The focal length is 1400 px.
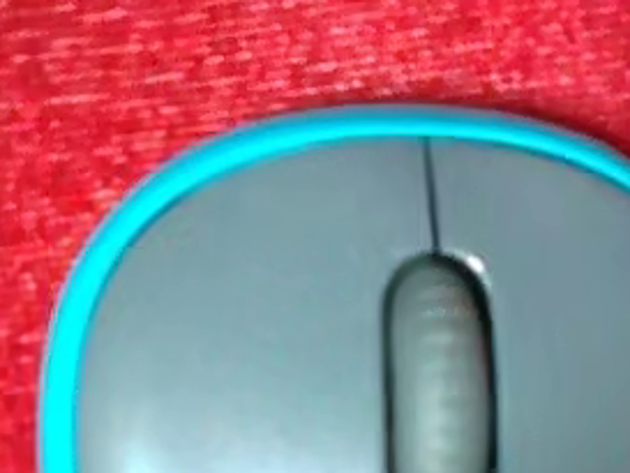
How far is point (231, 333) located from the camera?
0.329 feet

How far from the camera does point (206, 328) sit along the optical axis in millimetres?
100

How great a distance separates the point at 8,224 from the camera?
117mm

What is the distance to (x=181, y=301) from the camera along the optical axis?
0.332 feet

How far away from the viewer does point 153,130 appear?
115 millimetres

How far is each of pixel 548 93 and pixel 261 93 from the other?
0.077ft

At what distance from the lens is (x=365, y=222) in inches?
4.02

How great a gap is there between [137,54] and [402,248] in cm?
2.8

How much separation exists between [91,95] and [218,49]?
11 millimetres

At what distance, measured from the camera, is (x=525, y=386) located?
10.0cm

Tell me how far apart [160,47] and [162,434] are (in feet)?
0.107

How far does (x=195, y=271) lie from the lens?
0.102 metres

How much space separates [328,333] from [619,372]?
0.071 ft

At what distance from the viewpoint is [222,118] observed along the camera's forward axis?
0.116 meters

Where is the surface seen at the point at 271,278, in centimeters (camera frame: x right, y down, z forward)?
(-0.3, 0.3, 10.1)

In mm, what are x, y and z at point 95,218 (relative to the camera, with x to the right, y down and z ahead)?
(-18, -1, 117)

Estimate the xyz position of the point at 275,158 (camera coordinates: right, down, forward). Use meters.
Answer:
(-0.003, -0.006, 0.104)
